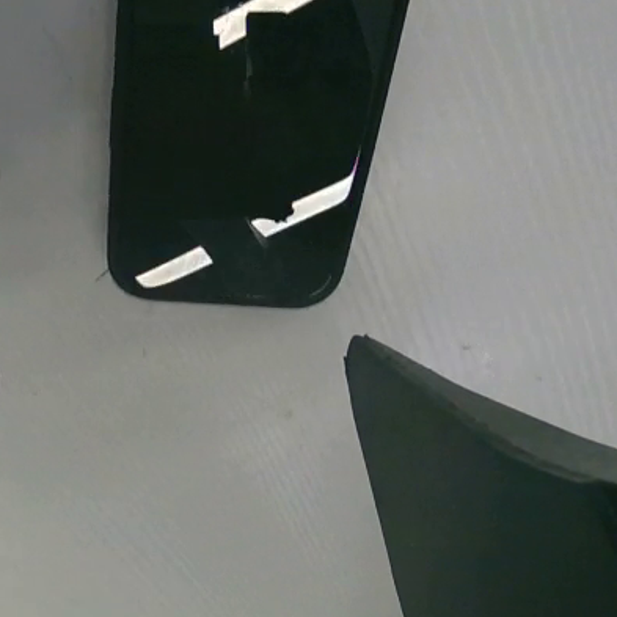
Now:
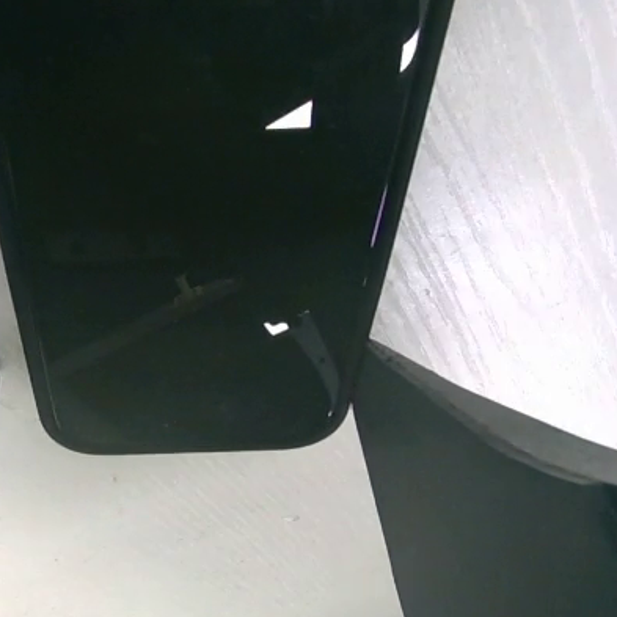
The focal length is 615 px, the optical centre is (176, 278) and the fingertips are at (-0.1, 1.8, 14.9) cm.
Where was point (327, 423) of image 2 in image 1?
[326, 281]
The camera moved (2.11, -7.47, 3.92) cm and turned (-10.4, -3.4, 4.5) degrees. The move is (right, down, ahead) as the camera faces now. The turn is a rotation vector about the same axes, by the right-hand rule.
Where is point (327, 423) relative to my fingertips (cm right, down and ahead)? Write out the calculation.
Match in image 1: (326, 281)
Lens distortion: small
With the camera's turn undone = (326, 281) rotated by (10.4, 3.4, -4.5) degrees = (364, 154)
Disparity in y = 154 - 423 = -269 px
Pixels from centre = 154 - 278 = -124 px
Depth = (focal length × move down - pixels from centre × move ahead) / disparity = (615 × (-7.47) - (-124) × 3.92) / (-269) = (-4594.05 - (-486.08)) / (-269) = -4107.97 / (-269) = 15.3 cm
Right of the camera = (x - centre x) × depth / focal length = (327 - 176) × 15.3 / 615 = 3.8 cm
Down from the camera = (y - centre y) × depth / focal length = (423 - 278) × 15.3 / 615 = 3.6 cm
Offset = (right, down, depth) - fingertips = (3.8, 3.6, 15.3) - (-0.1, 1.8, 14.9) = (3.9, 1.8, 0.4) cm
Between the fingers? maybe
